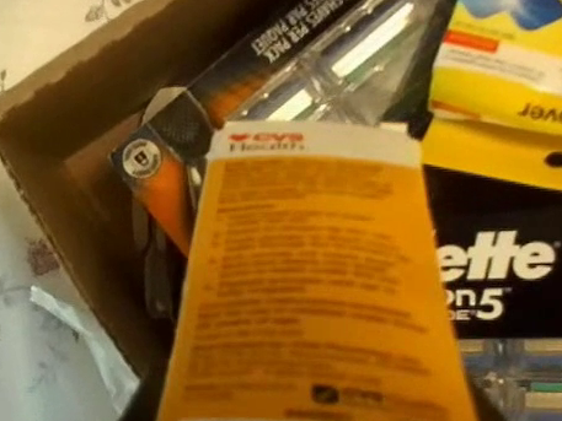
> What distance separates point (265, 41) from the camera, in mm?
about 323 millimeters
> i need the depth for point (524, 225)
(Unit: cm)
about 29.0 centimeters
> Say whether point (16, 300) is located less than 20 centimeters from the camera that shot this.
no
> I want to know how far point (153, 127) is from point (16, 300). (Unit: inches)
about 4.3 inches
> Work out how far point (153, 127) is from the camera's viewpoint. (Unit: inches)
about 12.7 inches
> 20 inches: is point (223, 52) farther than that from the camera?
no
